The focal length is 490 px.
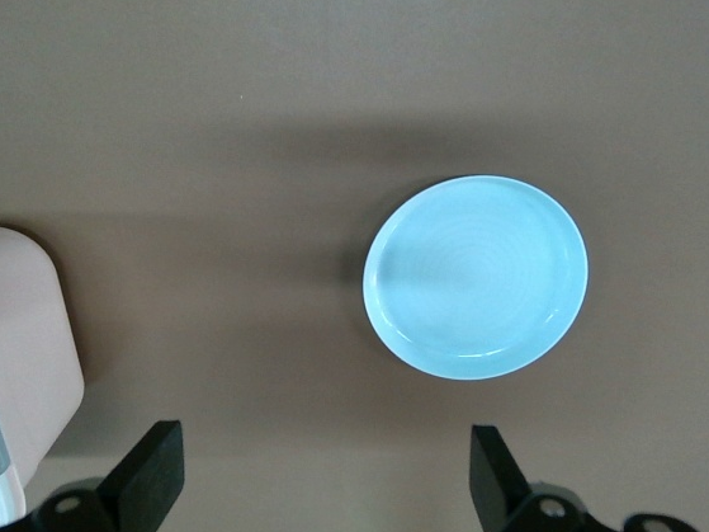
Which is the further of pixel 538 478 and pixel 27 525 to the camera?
pixel 538 478

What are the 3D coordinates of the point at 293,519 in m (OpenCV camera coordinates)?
(-0.066, 0.275, 0.535)

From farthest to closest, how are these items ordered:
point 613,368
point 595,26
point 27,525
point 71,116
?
point 613,368
point 71,116
point 595,26
point 27,525

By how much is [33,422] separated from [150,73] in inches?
10.80

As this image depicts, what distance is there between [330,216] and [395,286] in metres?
0.081

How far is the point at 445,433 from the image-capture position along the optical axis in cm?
48.3

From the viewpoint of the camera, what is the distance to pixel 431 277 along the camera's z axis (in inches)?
16.39

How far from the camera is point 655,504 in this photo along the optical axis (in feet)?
1.675

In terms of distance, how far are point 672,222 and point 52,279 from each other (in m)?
0.517

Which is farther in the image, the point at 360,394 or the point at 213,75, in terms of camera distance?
the point at 360,394

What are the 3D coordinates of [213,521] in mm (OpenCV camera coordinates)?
(-153, 278, 539)

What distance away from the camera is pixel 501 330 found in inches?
17.05

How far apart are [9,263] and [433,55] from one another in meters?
0.350

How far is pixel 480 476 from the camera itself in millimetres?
137

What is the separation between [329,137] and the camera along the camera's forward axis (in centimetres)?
37.9

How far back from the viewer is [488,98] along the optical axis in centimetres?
36.4

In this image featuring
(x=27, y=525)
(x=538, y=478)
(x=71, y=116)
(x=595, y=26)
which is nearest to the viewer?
(x=27, y=525)

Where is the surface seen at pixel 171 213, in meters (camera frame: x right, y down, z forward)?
(-0.151, -0.043, 0.406)

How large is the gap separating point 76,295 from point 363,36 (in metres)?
0.329

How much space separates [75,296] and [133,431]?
151mm

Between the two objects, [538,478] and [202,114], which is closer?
[202,114]

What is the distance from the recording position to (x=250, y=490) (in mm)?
520

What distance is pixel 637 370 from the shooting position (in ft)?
1.475
